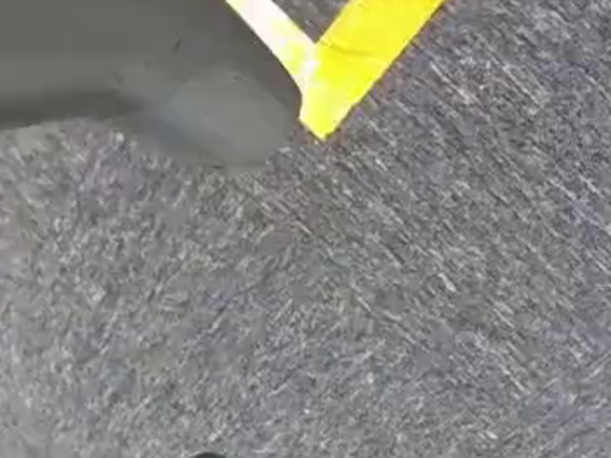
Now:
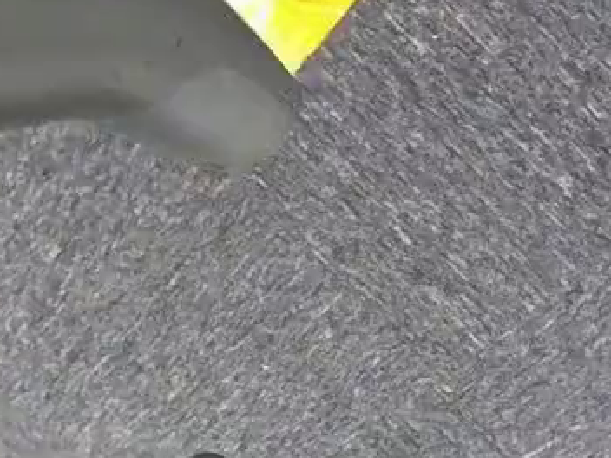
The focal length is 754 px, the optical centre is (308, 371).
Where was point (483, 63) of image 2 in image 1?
[529, 112]
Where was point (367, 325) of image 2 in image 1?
[410, 370]
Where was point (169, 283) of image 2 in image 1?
[212, 327]
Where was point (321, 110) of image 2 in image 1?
[366, 158]
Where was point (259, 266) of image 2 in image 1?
[302, 311]
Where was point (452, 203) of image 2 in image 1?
[498, 251]
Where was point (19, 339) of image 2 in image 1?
[64, 379]
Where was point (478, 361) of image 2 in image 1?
[523, 408]
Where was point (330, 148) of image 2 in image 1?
[374, 196]
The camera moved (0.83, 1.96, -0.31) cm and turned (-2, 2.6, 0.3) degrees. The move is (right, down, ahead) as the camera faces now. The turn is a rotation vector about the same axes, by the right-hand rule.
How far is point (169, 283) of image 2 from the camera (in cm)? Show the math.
In image 1: (212, 327)
Lens distortion: small
Corrected for the turn = (212, 327) rotated by (2, -2.6, -0.3) degrees = (176, 301)
Shift in y = 301 - 283 = 18 px
Pixels from centre = 301 - 371 = -70 px
Depth = (focal length · move down - pixels from centre · move ahead) / shift = (754 · 1.96 - (-70) · (-0.31)) / 18 = (1477.84 - 21.7) / 18 = 1456.14 / 18 = 80.9 cm
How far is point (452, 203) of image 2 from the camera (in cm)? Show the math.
In image 1: (498, 251)
Lens distortion: small
Corrected for the turn = (498, 251) rotated by (2, -2.6, -0.3) degrees = (462, 224)
Shift in y = 224 - 203 = 21 px
Pixels from centre = 224 - 371 = -147 px
Depth = (focal length · move down - pixels from centre · move ahead) / shift = (754 · 1.96 - (-147) · (-0.31)) / 21 = (1477.84 - 45.57) / 21 = 1432.27 / 21 = 68.2 cm
